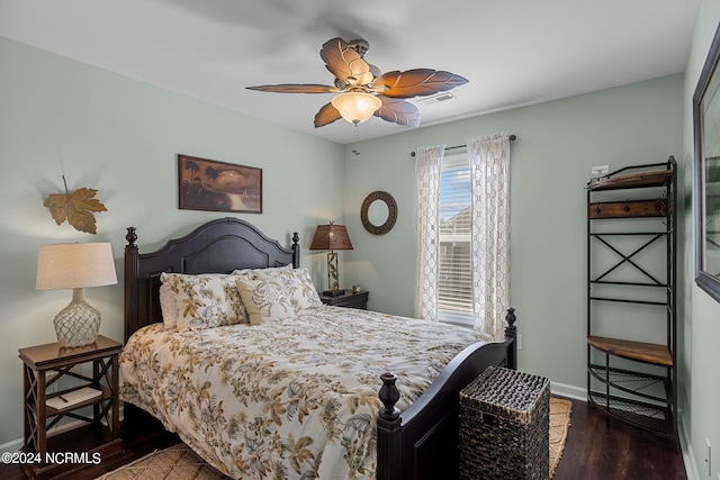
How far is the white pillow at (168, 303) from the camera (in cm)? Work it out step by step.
Opposite edges: (165, 283), (172, 328)
Physical size ≈ 34.6 cm
Apparent size = √((172 - 165)² + (328 - 283)²) = 46 px
Focal length ≈ 380 px
Distance = focal length × physical size / apparent size = 380 × 34.6 / 46 = 285.8 cm
